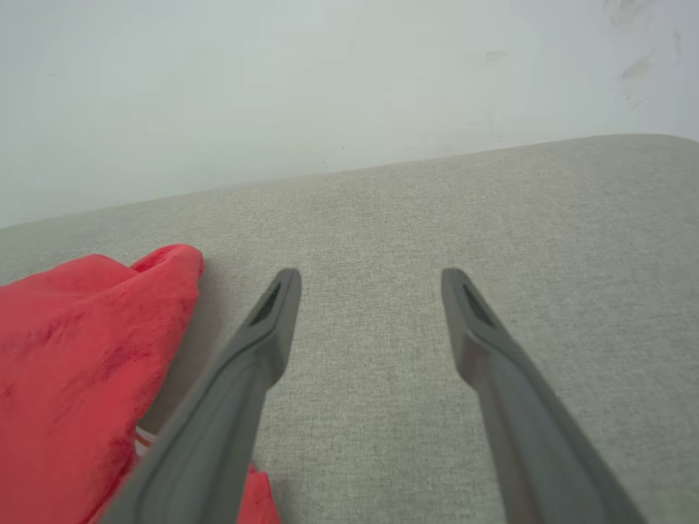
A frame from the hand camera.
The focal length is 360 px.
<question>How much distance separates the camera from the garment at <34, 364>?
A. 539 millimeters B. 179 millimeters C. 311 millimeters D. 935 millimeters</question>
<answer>B.</answer>
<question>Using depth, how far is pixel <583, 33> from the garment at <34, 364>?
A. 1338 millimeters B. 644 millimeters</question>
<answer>B.</answer>
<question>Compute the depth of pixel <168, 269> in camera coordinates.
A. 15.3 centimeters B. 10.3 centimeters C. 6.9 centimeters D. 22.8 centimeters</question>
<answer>D.</answer>
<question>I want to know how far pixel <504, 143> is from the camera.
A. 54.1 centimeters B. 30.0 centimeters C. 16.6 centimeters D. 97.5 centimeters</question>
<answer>A.</answer>
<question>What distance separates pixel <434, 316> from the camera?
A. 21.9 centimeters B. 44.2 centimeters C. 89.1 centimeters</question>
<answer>A.</answer>
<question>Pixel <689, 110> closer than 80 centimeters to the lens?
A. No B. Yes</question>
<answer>B.</answer>
